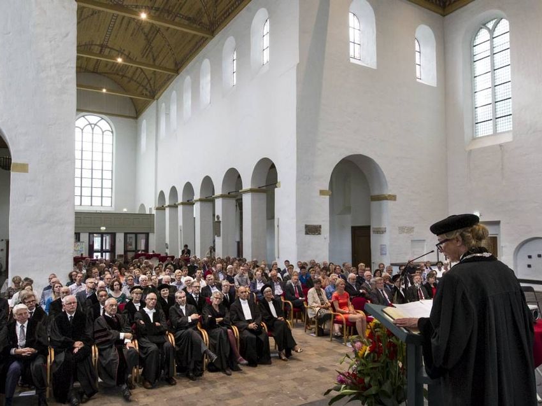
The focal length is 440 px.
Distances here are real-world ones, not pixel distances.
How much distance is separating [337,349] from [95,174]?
2589 cm

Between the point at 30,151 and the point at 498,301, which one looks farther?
the point at 30,151

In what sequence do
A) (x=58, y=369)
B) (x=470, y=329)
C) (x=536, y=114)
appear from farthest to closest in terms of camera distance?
(x=536, y=114) → (x=58, y=369) → (x=470, y=329)

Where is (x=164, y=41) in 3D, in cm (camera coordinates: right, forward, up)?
(-539, 2201, 813)

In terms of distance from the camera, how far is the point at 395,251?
601 inches

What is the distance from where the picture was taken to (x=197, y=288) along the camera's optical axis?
7140mm

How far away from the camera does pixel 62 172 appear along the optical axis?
1058 centimetres

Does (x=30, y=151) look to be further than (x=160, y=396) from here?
Yes

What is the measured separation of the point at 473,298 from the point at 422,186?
14.8 meters

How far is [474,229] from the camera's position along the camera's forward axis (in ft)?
7.64

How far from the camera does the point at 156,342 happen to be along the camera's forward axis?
5998 mm

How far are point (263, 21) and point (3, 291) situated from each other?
40.2 ft

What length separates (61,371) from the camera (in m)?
5.21

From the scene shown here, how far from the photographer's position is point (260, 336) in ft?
22.1

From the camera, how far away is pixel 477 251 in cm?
230

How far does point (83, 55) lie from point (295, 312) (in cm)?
1720

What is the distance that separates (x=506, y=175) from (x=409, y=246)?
3980 mm

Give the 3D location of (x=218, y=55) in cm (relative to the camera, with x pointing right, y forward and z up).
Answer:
(-232, 1918, 646)

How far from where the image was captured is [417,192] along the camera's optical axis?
1598cm

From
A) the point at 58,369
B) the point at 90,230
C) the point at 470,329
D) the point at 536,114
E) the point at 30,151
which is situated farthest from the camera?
the point at 90,230

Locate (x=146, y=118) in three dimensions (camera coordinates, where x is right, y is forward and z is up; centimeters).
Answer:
(-833, 2931, 566)

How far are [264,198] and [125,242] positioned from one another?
12.8m
